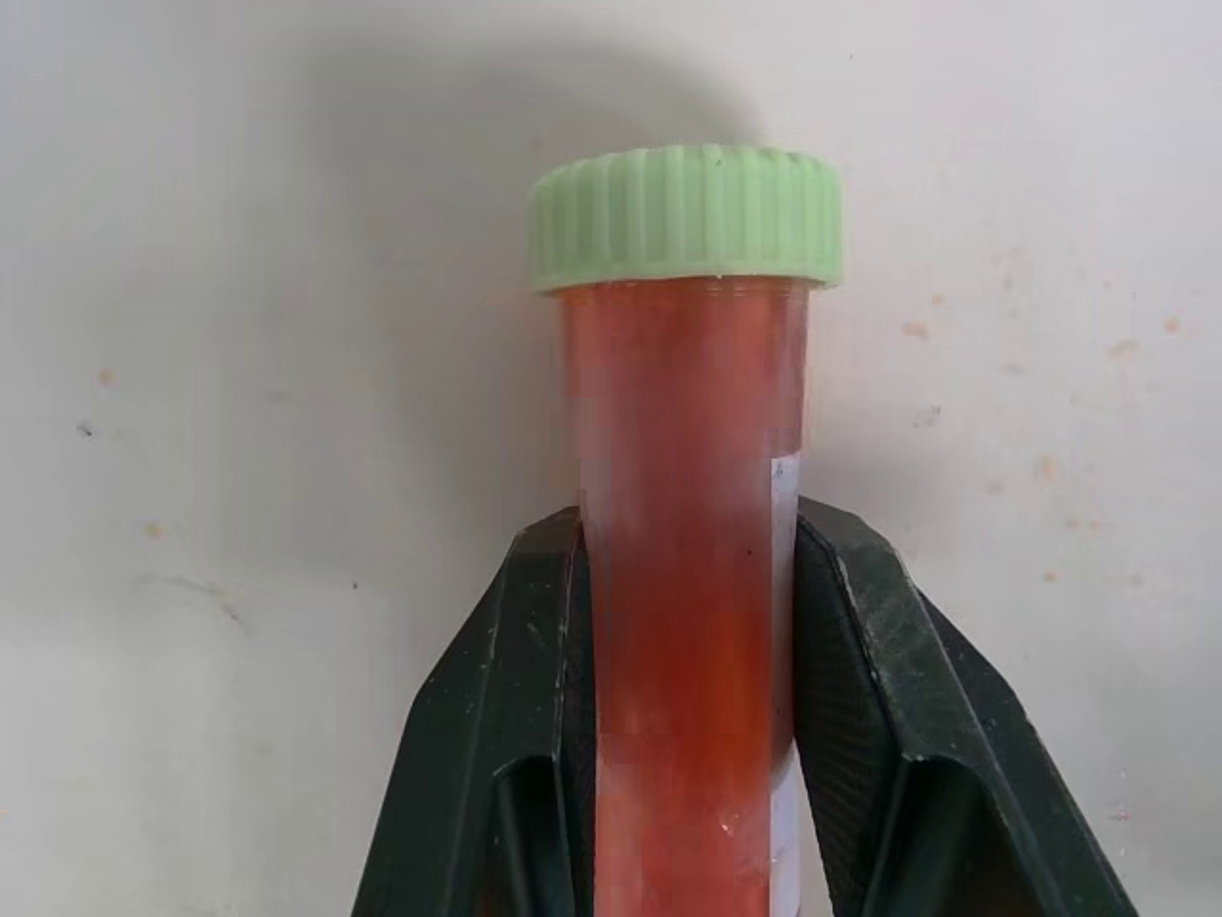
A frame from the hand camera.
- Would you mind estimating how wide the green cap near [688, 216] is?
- 1.2 cm
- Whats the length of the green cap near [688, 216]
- 3.3 cm
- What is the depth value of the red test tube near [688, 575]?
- 7.8 cm
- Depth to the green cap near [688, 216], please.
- 7.1 cm
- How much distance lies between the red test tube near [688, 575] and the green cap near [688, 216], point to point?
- 3.6 cm
